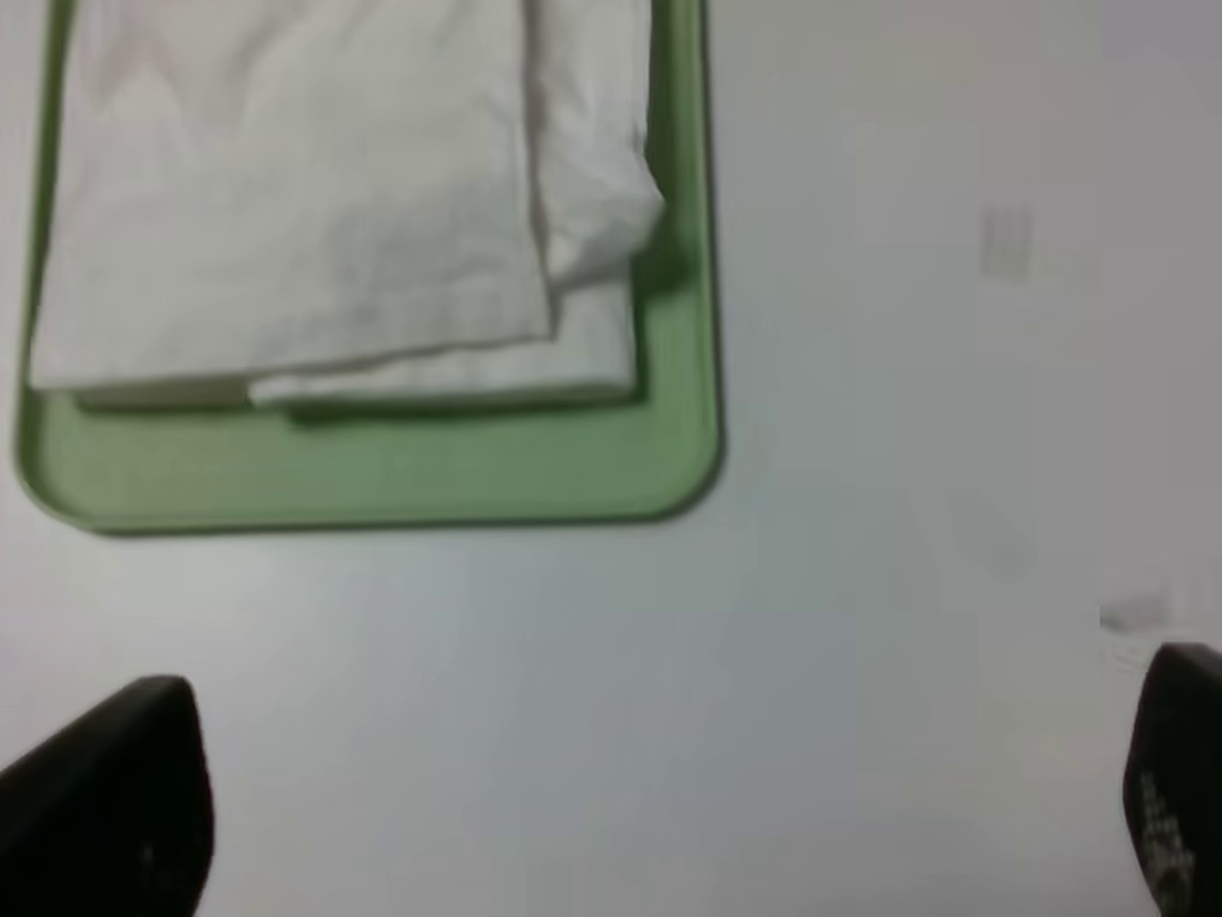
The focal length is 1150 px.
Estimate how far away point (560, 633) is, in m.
0.423
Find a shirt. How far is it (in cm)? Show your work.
Position in the image: (327, 191)
Opposite edges: (58, 194), (531, 194)
Apparent size = 531 − 58 = 473 px
Physical size ≈ 18.7 cm
Depth = focal length × physical size / apparent size = 1150 × 18.7 / 473 = 45.5 cm
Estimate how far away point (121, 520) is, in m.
0.435
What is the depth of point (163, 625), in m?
0.426
